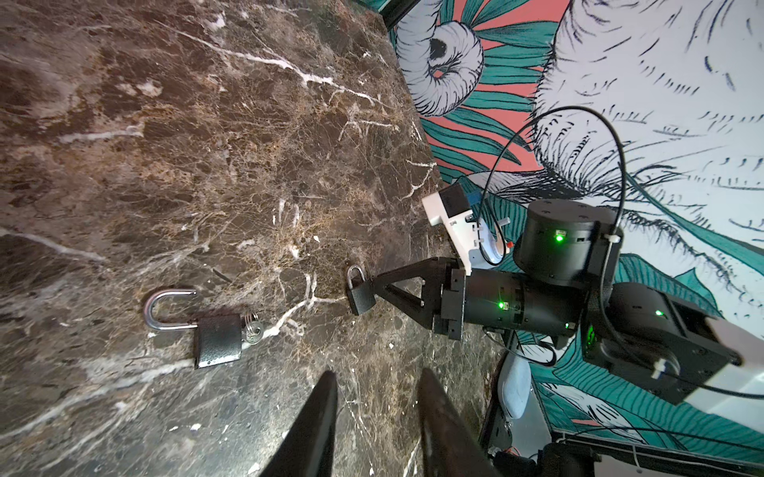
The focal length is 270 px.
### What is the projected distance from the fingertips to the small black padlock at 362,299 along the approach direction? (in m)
0.176

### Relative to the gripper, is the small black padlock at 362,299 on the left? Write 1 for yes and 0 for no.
1

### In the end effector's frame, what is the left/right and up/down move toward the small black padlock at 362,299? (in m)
0.010 left; 0.113 down

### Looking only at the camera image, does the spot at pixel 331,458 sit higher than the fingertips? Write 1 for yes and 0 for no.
0

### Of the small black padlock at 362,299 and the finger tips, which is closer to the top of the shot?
the small black padlock at 362,299

